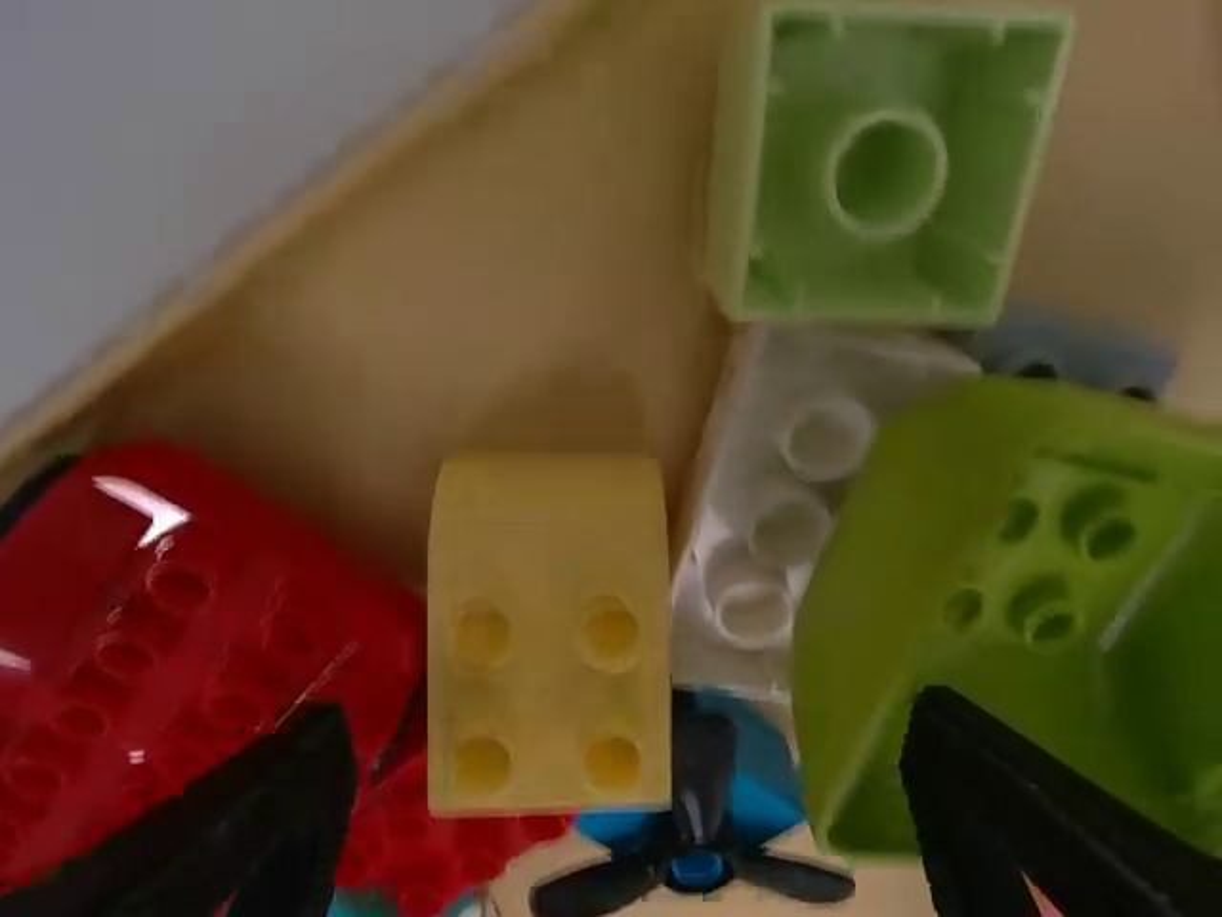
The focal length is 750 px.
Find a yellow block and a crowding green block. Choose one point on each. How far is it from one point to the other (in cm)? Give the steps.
Yellow block: at (548, 681), depth ≈ 10.1 cm
Crowding green block: at (890, 554), depth ≈ 10.0 cm
Difference in the image plane ≈ 4.9 cm
Depth difference = 10.1 − 10.0 = 0.1 cm
Total distance = √(difference in the image plane² + depth difference²) = √(4.9² + 0.1²) = 4.9 cm
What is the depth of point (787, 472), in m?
0.115
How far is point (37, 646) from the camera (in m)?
0.100
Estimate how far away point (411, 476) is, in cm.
12.4
